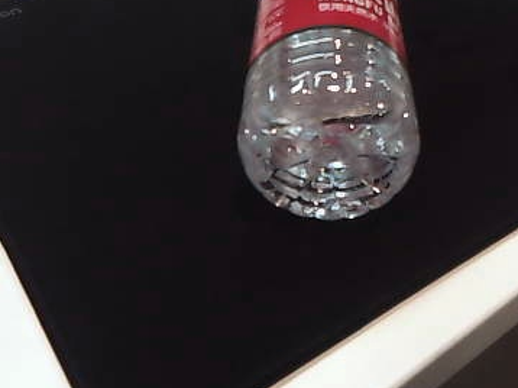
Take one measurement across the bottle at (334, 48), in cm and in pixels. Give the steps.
Physical span ≈ 5.7 cm
Edges: (251, 61), (401, 38)
Span in pixels = √((401 - 251)² + (61 - 38)²) = 152 px
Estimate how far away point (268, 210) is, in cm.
25.1
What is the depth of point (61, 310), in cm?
22.1
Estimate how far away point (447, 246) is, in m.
0.24
